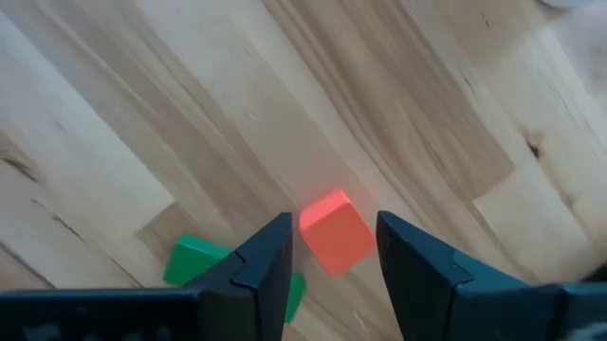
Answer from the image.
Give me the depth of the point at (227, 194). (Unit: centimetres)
17.7
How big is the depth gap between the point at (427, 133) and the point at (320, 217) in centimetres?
2.7
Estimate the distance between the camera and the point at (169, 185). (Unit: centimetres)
17.5
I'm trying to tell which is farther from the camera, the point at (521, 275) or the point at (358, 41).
point at (521, 275)
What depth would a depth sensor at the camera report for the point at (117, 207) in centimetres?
17.5
